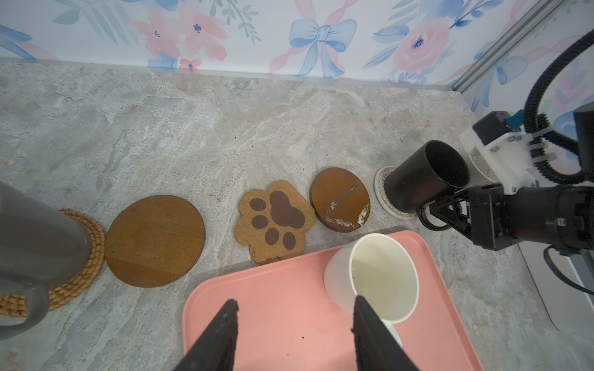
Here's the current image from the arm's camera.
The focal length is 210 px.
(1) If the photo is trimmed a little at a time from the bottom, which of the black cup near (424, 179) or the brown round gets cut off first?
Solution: the brown round
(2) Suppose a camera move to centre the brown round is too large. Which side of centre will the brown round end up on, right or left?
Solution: right
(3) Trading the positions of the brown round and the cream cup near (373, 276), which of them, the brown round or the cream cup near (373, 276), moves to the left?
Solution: the cream cup
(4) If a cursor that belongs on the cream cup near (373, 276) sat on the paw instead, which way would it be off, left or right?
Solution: left
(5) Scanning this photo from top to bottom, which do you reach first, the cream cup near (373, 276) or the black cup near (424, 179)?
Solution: the black cup
